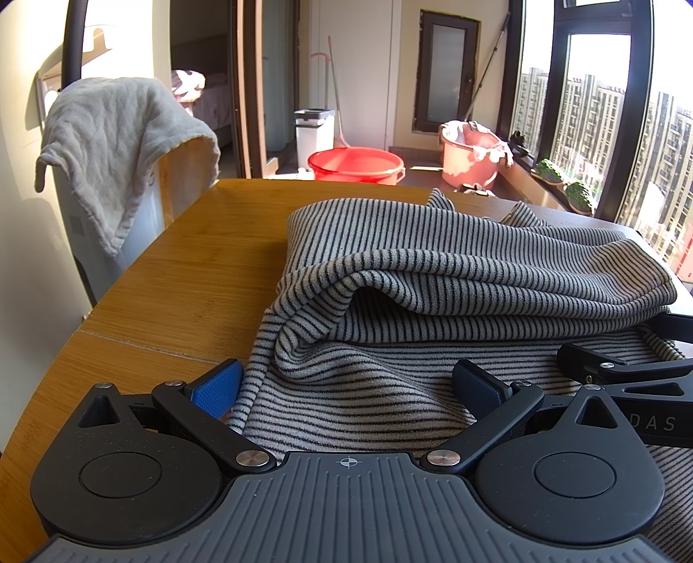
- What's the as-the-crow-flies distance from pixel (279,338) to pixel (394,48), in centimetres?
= 233.7
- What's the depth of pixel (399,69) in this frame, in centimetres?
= 186.7
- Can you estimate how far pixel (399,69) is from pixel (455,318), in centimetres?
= 231.2
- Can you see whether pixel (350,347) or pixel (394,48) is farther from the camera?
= pixel (394,48)
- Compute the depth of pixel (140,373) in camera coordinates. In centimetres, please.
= 14.6
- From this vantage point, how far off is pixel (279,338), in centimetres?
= 14.1
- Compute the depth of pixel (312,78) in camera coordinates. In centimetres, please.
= 189.9
